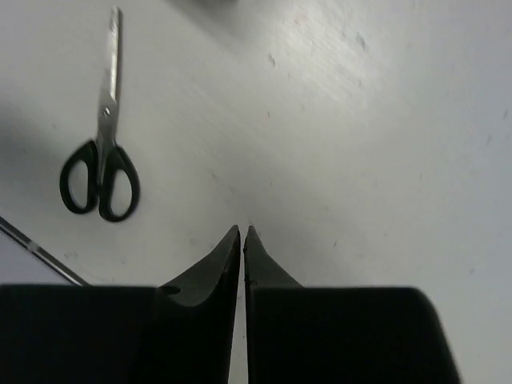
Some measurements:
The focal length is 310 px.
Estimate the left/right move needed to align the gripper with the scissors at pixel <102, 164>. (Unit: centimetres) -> Left: 11.5 centimeters
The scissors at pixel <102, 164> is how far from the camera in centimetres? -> 24.6 centimeters
